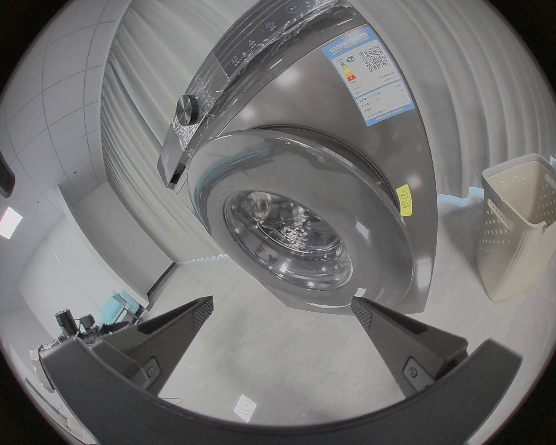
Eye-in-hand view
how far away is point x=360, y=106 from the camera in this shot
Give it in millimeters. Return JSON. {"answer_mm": 137}
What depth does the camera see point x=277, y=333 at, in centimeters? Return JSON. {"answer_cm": 62}
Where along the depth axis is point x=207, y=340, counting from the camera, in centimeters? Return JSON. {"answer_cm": 79}
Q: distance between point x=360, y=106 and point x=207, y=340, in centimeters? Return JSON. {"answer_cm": 129}
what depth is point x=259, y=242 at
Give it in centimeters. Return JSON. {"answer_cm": 45}
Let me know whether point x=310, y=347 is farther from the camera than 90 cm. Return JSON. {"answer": false}
